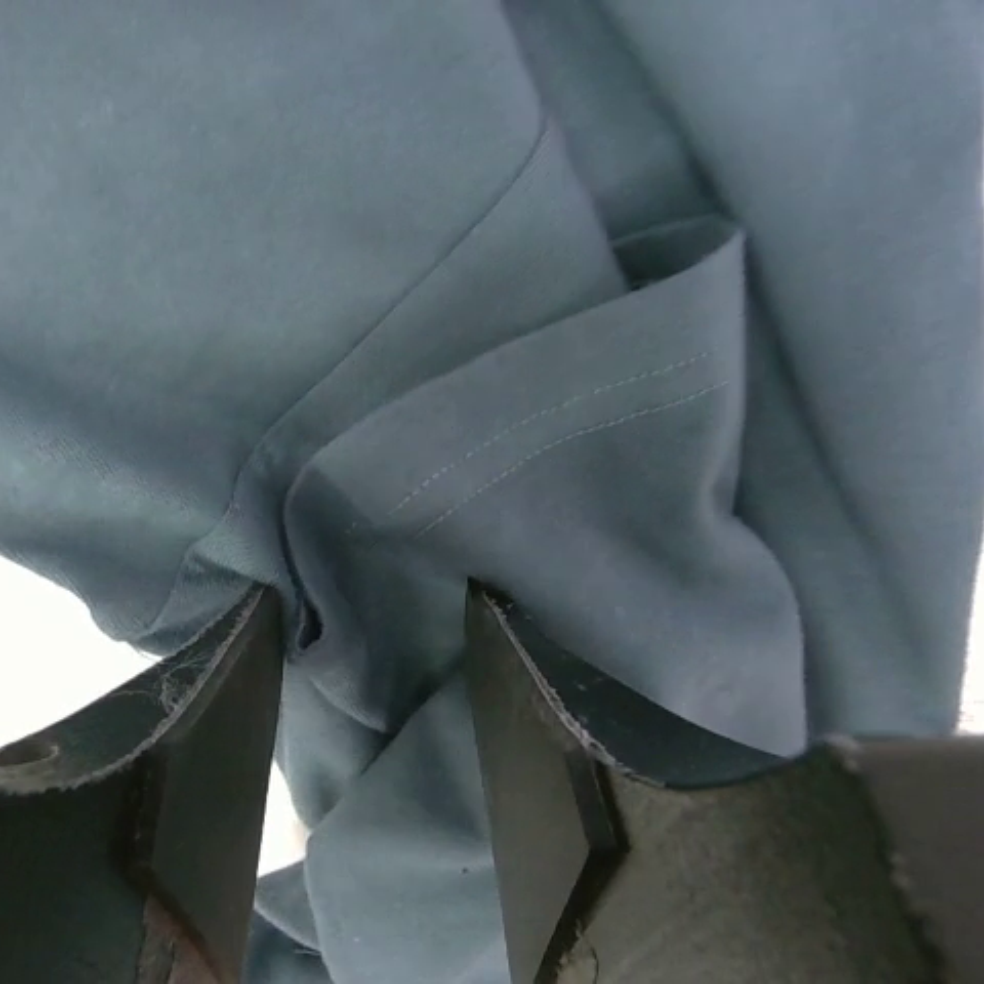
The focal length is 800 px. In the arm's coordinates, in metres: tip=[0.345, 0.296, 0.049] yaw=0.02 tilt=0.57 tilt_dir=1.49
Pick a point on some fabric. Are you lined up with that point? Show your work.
Fabric: pixel (579, 306)
Going straight down, the gripper lands at: (370, 599)
Gap right in the picture ≈ 0.035 m
Gap up in the picture ≈ 0.053 m
Picture right, in the arm's axes = (cos(yaw), sin(yaw)) = (cos(0.02), sin(0.02)) = (1.000, 0.020)
Picture up, in the arm's axes = (-sin(yaw), cos(yaw)) = (-0.020, 1.000)
Move = gap right × picture right + gap up × picture up = 0.035 × (1.000, 0.020) + 0.053 × (-0.020, 1.000) = (0.034, 0.054) m
New position = tip + move = (0.345, 0.296) + (0.034, 0.054) = (0.379, 0.350) m
Length of the move = √(0.034² + 0.054²) = 0.064 m
Lined up (within 0.02 m)? 0.064 ≥ 0.02, so no
